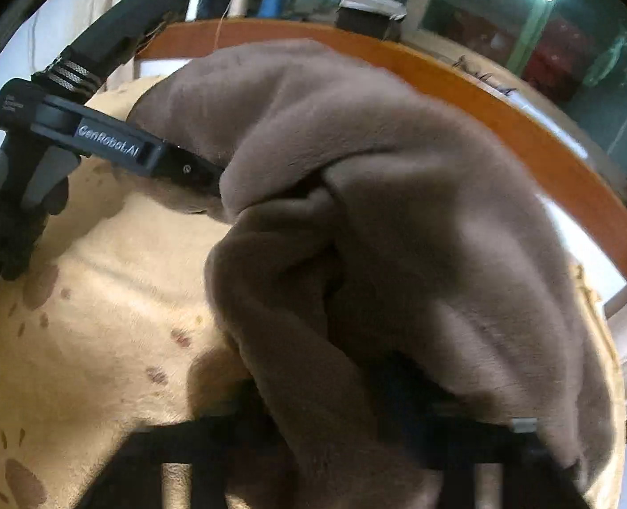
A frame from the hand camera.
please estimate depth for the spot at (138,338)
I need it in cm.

11.6 cm

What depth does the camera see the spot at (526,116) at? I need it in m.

0.299 m

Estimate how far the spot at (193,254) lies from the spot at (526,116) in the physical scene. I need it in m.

0.491 m

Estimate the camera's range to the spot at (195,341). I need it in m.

0.123 m

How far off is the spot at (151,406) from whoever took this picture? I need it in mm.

95 mm

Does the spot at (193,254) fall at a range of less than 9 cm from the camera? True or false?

false

